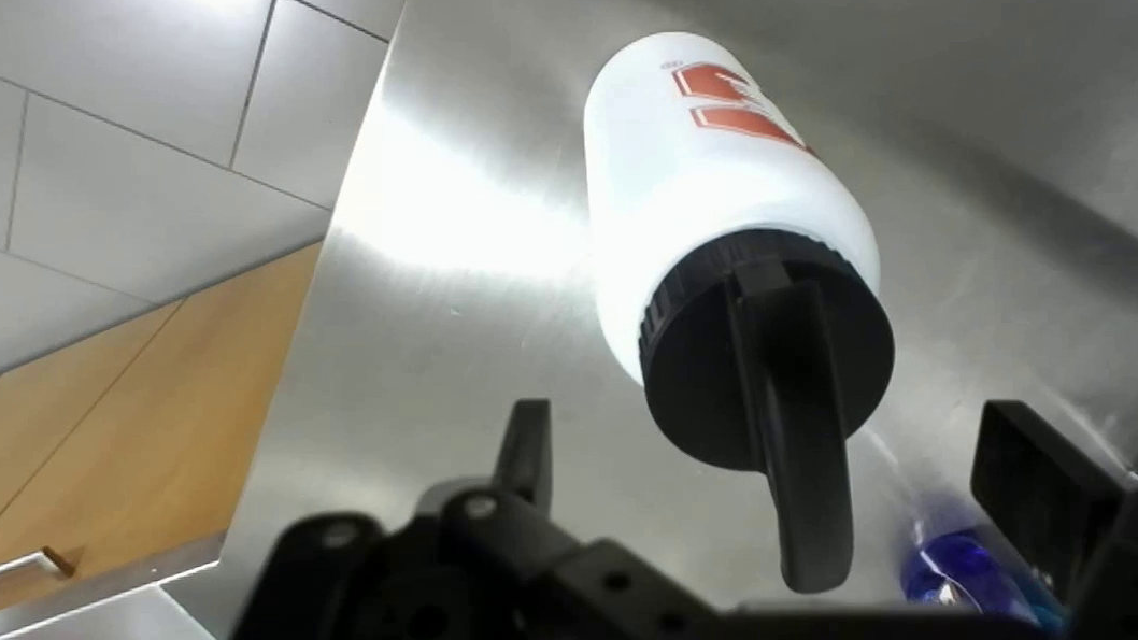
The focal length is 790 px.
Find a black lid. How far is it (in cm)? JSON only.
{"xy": [765, 331], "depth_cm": 17.5}
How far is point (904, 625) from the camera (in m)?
0.09
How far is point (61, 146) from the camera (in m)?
1.26
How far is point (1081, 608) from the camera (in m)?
0.09
